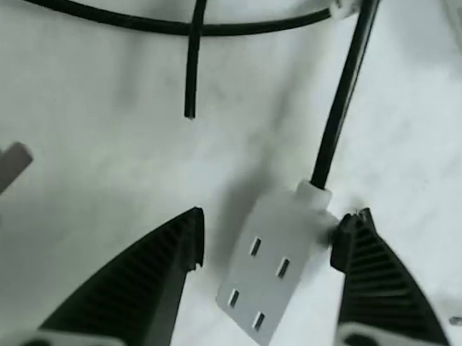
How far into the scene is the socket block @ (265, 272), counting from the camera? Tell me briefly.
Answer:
The socket block @ (265, 272) appears at a camera distance of 14.9 centimetres.
